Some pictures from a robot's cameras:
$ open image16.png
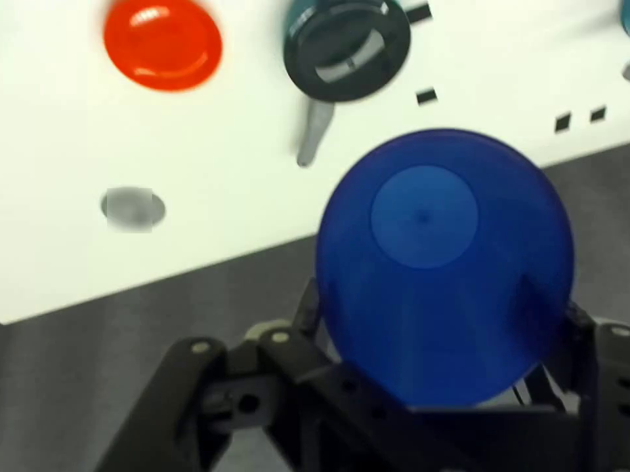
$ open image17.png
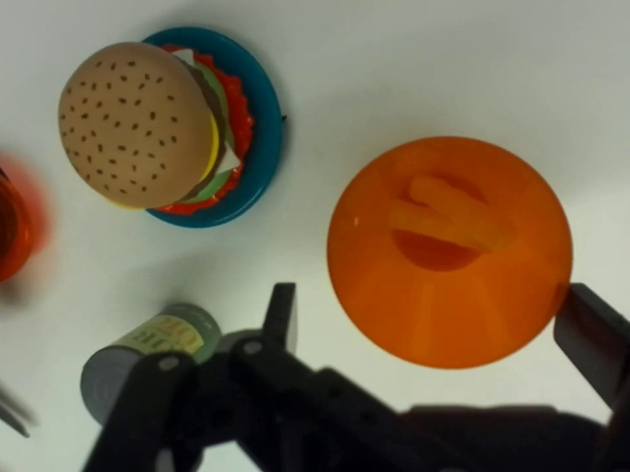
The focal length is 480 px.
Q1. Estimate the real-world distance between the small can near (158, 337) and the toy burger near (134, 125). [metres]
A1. 0.102m.

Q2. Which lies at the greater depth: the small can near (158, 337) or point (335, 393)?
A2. The small can near (158, 337).

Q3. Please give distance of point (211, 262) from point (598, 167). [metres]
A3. 0.197m.

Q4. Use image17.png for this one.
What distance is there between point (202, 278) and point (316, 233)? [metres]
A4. 0.070m.

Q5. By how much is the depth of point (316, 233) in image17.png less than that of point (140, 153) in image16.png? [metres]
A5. 0.299m.

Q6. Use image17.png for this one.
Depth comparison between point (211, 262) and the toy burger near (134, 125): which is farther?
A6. Point (211, 262).

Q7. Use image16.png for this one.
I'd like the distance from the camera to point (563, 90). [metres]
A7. 0.551m.

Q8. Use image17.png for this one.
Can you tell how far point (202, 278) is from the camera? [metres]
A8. 0.269m.

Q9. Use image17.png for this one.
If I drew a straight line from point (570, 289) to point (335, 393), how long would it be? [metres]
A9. 0.095m.

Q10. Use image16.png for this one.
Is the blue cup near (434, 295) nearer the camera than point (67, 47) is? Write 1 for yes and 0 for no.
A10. 1

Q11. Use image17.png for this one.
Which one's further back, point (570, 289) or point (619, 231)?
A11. Point (619, 231).

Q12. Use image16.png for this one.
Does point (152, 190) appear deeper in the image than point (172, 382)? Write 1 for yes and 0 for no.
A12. 1

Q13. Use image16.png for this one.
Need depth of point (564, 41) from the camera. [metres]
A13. 0.492m.

